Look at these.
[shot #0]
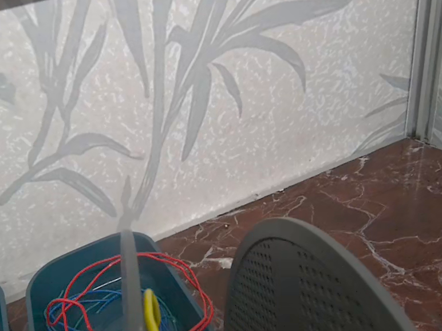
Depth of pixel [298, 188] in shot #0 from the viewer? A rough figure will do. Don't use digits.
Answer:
Six hundred seventy-three millimetres
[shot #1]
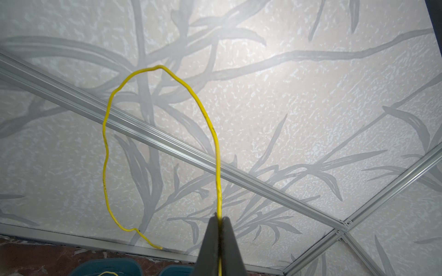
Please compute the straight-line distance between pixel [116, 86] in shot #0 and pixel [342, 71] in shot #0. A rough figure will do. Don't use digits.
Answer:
Four hundred millimetres
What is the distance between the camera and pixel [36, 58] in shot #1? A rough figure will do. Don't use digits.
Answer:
Two hundred sixty-one millimetres
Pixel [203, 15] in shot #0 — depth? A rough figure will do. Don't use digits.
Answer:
Five hundred fifty-nine millimetres
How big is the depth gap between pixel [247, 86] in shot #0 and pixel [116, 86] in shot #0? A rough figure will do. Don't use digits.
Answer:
One hundred eight millimetres
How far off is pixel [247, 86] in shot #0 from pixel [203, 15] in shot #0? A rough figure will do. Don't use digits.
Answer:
One hundred twenty-nine millimetres
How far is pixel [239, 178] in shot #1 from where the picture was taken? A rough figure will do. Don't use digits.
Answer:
Four hundred thirty-three millimetres
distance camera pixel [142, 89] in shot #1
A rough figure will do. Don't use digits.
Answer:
Three hundred eighteen millimetres
